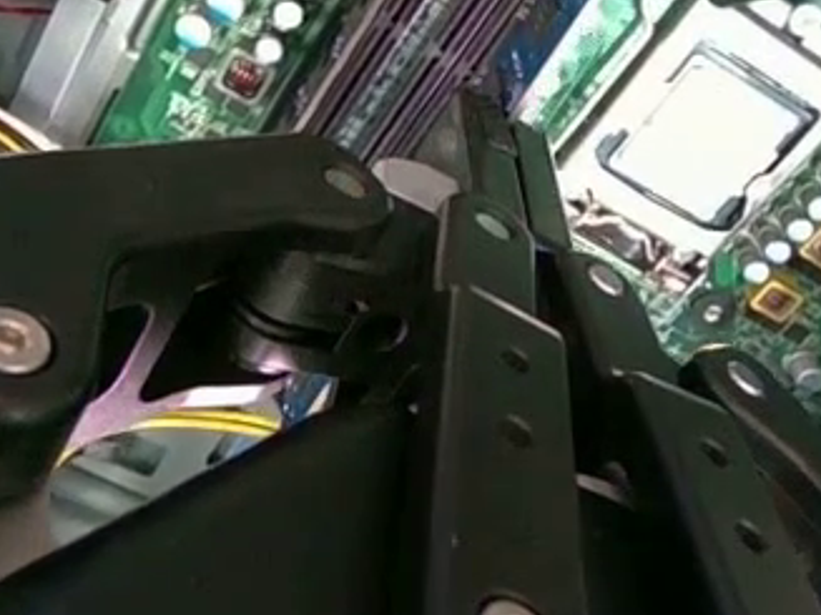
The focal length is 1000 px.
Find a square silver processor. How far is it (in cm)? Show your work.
Pixel: (721, 106)
Edge pixels: (621, 217), (788, 36)
Size in pixels = √((788 - 621)² + (217 - 36)²) = 246 px
Physical size ≈ 5.5 cm
Distance = focal length · physical size / size in pixels = 1000 · 5.5 / 246 = 22.4 cm
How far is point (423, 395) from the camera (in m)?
0.086
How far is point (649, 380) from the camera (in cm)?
10.1
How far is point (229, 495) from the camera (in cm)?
7.2
